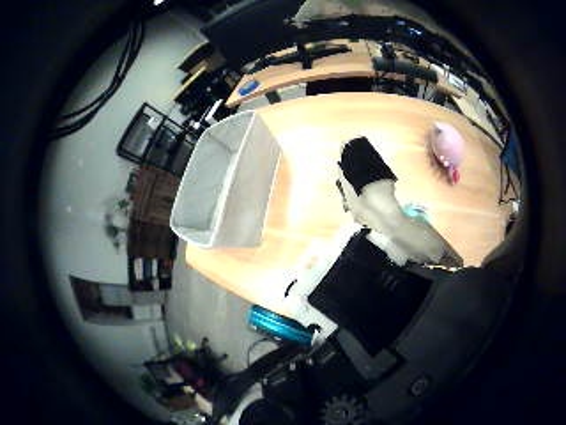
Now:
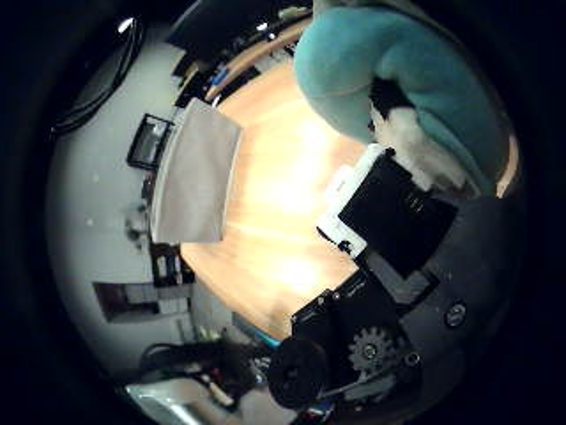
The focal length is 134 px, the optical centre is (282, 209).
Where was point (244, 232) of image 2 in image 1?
[290, 236]
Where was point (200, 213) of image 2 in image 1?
[250, 217]
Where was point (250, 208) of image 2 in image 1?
[296, 216]
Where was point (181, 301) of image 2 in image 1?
[155, 308]
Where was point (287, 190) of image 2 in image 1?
[332, 205]
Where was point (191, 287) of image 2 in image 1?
[167, 294]
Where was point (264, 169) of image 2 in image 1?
[310, 186]
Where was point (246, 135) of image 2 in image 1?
[288, 151]
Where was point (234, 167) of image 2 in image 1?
[273, 179]
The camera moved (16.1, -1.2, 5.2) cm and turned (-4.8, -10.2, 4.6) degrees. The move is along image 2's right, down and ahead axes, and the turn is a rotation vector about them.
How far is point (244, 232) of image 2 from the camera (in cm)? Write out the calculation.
In image 1: (290, 236)
Lens distortion: small
Without the rotation = (290, 236) rotated by (4.8, 10.2, -4.6) degrees = (316, 223)
Parallax in x = 316 - 244 = 72 px
Pixels from centre = 316 - 282 = 34 px
Depth = (focal length * move right - pixels from centre * move ahead) / parallax = (134 * 16.1 - 34 * 5.2) / 72 = (2157.4 - 176.8) / 72 = 1980.6 / 72 = 27.5 cm
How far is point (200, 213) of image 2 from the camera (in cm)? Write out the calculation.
In image 1: (250, 217)
Lens distortion: too large to triangulate
Estimated depth: about 26.7 cm
